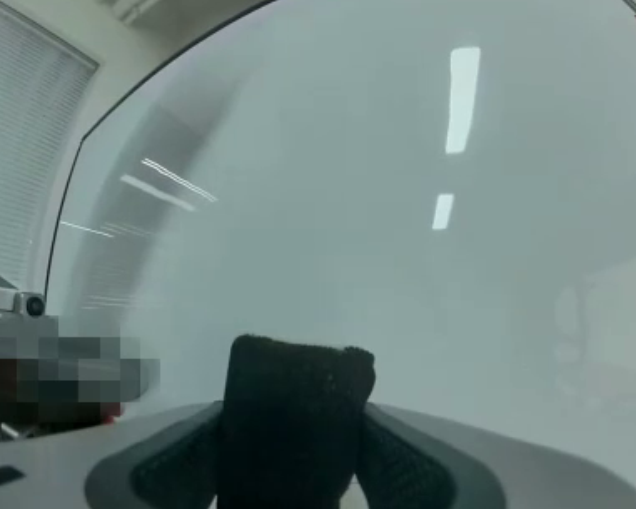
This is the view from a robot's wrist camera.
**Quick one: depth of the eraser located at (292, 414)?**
3.1 inches.

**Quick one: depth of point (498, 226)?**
6.0 inches.

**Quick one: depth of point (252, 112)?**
10.3 inches.

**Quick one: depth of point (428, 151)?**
7.2 inches.

